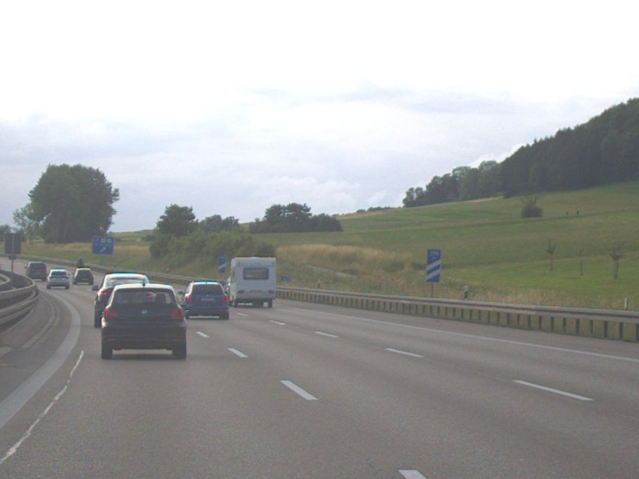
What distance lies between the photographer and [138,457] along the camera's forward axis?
20258 millimetres

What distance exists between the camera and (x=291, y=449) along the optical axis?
21510mm

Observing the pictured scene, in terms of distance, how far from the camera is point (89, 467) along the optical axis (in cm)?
1919

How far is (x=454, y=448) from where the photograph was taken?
21.9 meters

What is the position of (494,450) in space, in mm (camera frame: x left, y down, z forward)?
(-1550, 1857, 21618)

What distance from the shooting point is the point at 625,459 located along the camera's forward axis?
2075cm

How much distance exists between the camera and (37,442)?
22168 mm

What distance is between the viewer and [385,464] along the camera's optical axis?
20.1 metres

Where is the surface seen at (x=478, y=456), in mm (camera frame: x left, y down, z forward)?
(-1345, 1831, 20646)

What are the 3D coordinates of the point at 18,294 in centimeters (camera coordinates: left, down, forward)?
(707, 127, 5695)

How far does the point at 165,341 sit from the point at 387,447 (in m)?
23.1

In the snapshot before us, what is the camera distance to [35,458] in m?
20.1

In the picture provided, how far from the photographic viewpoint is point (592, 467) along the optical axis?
65.1ft

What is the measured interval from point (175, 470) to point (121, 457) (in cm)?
116
